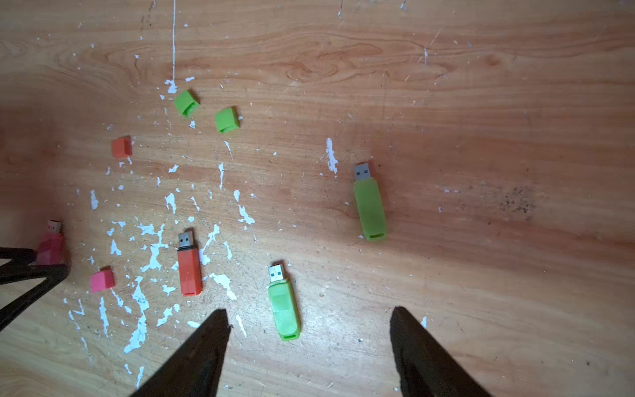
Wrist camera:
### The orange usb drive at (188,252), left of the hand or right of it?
left

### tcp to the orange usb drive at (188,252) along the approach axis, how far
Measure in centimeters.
9.6

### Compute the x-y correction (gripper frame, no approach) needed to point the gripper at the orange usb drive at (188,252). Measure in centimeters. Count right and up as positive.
-11.3, -4.8

